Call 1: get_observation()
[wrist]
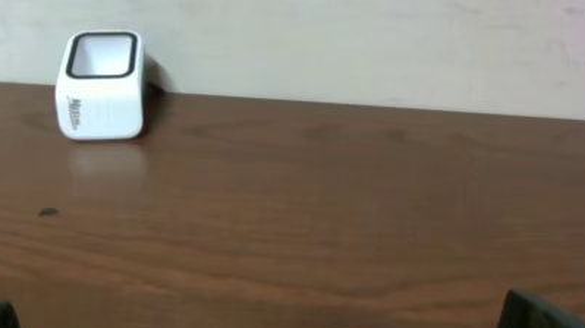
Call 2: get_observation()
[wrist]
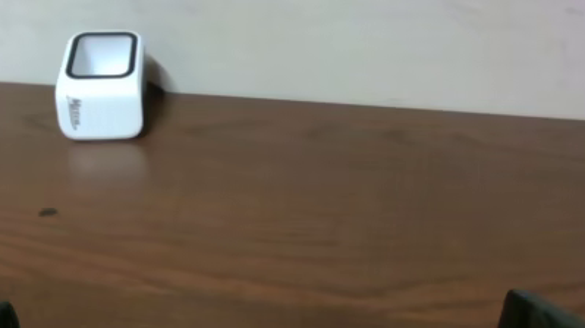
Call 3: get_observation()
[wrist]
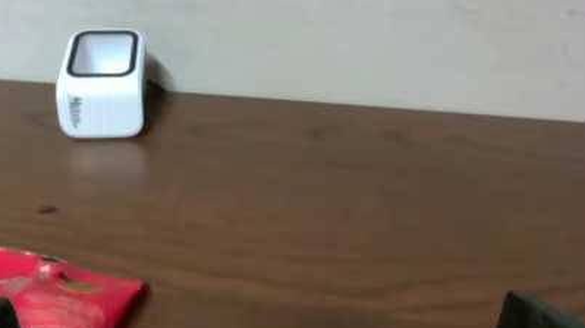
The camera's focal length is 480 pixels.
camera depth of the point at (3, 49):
59.5 cm
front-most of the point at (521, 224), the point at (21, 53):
The point at (521, 224)
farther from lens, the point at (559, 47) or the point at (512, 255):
The point at (559, 47)
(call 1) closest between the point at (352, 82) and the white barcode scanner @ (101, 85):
The white barcode scanner @ (101, 85)
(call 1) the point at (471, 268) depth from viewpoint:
35.9 cm
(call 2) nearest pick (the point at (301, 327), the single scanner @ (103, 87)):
The point at (301, 327)
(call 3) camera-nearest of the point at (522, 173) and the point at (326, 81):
The point at (522, 173)
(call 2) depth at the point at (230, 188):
43.0 cm
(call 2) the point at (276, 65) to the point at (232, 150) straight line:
15.3 cm
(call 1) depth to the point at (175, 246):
35.6 cm
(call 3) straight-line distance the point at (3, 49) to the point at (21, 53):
2.4 cm
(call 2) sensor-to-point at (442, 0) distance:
54.4 cm
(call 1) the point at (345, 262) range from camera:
35.5 cm
